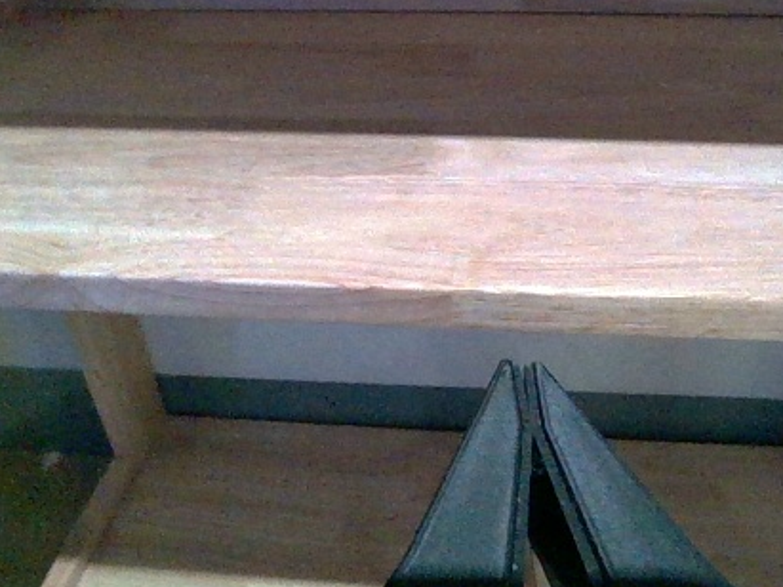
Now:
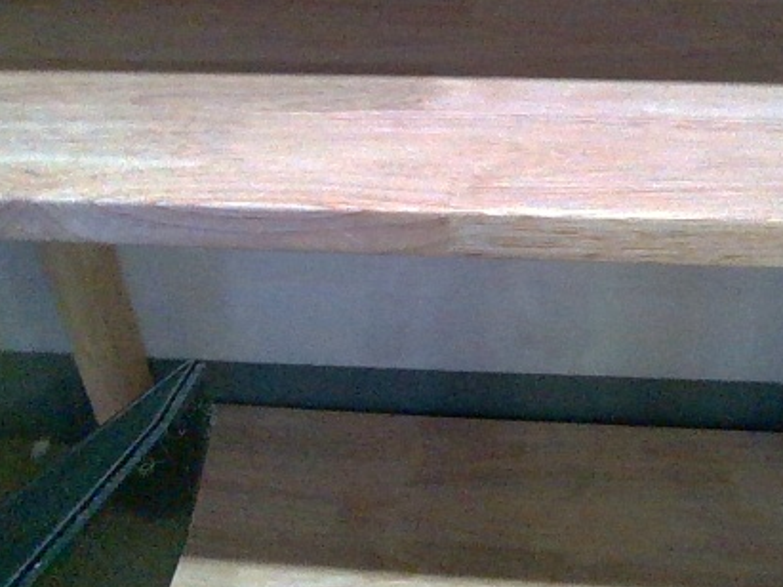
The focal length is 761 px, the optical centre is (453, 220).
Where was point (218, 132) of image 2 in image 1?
[231, 199]
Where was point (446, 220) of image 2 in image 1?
[448, 296]
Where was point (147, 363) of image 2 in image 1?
[155, 380]
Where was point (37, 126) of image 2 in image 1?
[58, 192]
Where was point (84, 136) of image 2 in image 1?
[104, 203]
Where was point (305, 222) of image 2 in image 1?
[316, 297]
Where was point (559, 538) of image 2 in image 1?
hidden
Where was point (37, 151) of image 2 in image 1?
[60, 220]
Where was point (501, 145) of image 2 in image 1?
[501, 216]
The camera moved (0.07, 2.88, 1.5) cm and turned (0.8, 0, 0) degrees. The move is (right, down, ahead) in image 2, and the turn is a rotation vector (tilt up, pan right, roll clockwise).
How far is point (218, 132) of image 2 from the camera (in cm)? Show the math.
Same point in image 1: (231, 199)
Lens distortion: small
With the camera's turn undone = (231, 199) rotated by (-0.8, 0, 0) degrees = (231, 210)
Disparity in y = 210 - 132 = 78 px
Pixels from centre = 210 - 220 = -10 px
Depth = (focal length * move down - pixels from centre * move ahead) / disparity = (761 * 2.88 - (-10) * 1.5) / 78 = (2191.68 - (-15)) / 78 = 2206.68 / 78 = 28.3 cm
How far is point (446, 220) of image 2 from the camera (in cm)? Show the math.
Same point in image 1: (448, 296)
Lens distortion: small
With the camera's turn undone = (448, 296) rotated by (-0.8, 0, 0) degrees = (448, 307)
Disparity in y = 307 - 220 = 87 px
Pixels from centre = 307 - 220 = 87 px
Depth = (focal length * move down - pixels from centre * move ahead) / disparity = (761 * 2.88 - 87 * 1.5) / 87 = (2191.68 - 130.5) / 87 = 2061.18 / 87 = 23.7 cm
